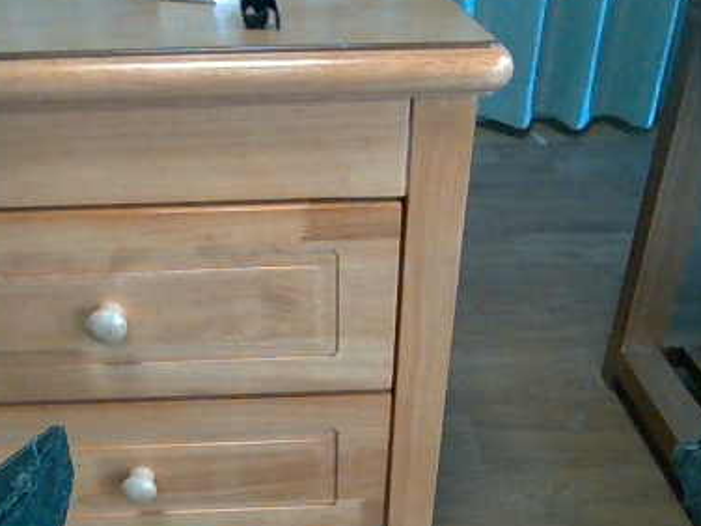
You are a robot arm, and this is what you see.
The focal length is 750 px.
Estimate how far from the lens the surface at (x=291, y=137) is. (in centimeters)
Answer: About 42.0cm.
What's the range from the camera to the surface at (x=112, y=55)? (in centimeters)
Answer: The depth is 38.7cm.
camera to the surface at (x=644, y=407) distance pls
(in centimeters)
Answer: Estimated at 82.0cm.
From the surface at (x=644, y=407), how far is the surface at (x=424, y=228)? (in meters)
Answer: Best guess: 0.490m.
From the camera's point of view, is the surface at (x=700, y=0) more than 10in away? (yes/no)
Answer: Yes
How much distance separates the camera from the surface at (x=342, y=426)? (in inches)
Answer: The depth is 20.9in.
